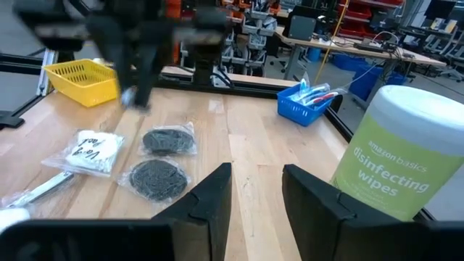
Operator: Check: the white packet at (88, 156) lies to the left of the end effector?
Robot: Yes
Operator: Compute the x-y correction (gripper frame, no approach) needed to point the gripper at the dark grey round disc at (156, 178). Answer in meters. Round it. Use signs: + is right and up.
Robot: -0.13, -0.15
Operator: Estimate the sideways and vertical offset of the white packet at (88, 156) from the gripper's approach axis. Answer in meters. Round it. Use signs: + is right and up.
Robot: -0.24, -0.11
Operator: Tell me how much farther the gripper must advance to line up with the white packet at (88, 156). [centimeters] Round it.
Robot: 24
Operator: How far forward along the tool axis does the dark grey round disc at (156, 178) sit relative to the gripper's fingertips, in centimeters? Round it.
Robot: 23
